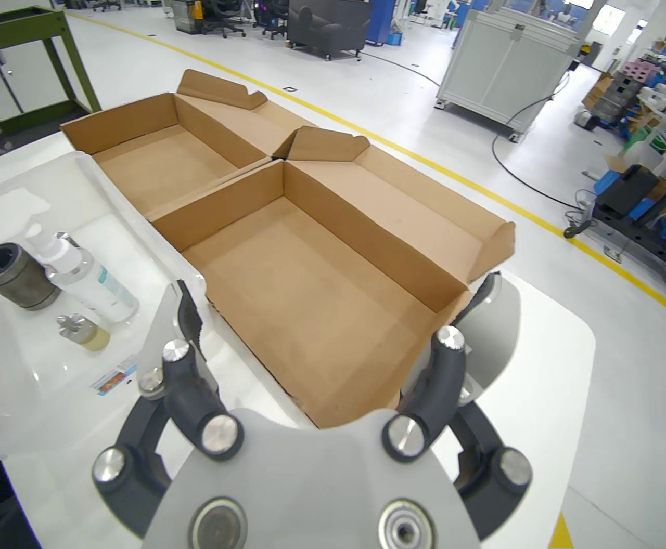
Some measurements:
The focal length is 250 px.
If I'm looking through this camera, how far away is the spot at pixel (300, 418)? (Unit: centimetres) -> Approx. 24.8 centimetres
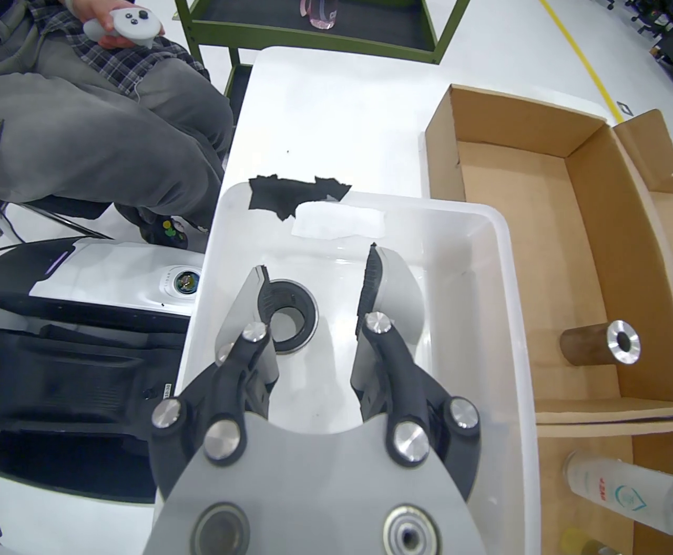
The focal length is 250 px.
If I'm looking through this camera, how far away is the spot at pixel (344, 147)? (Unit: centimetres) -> Approx. 31.4 centimetres
